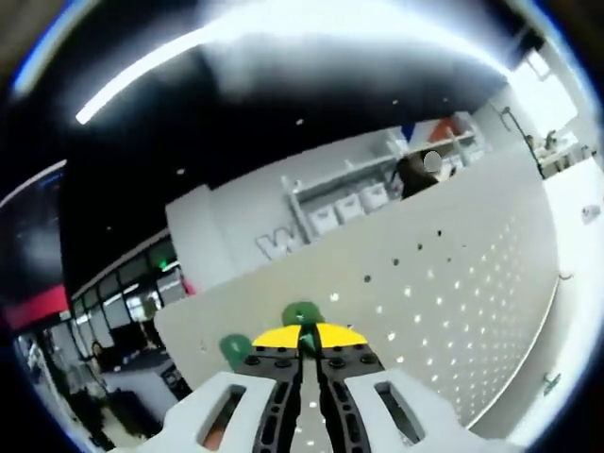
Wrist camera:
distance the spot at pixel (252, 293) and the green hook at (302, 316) 0.1 ft
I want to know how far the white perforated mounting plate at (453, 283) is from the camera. 0.4 ft from the camera.
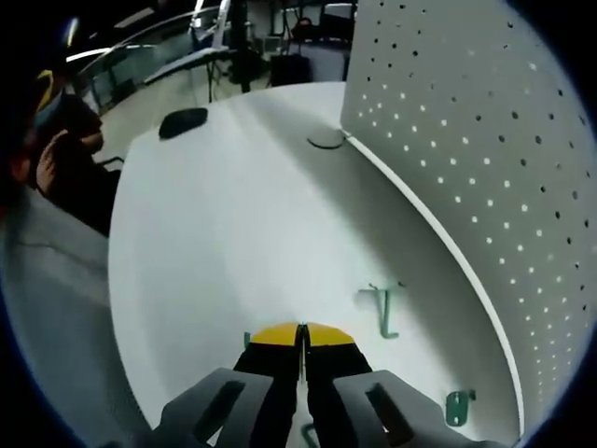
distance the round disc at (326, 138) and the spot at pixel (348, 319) 0.8 ft
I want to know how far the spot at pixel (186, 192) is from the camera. 0.7 ft from the camera.
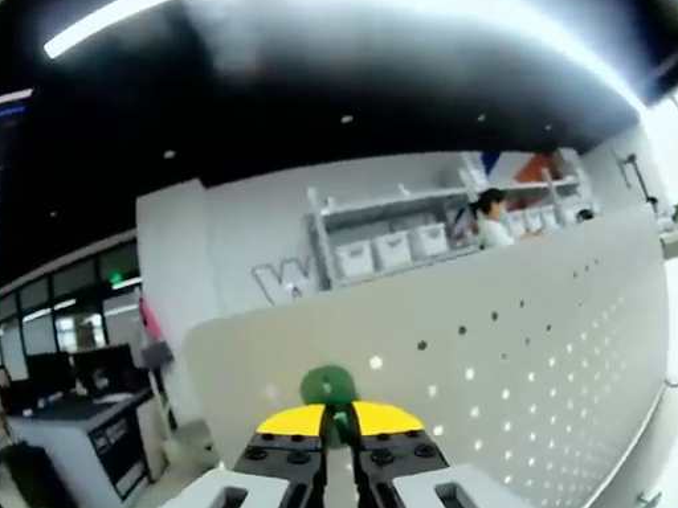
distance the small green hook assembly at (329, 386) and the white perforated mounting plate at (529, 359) 0.4 ft
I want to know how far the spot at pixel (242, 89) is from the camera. 5.5 ft from the camera.
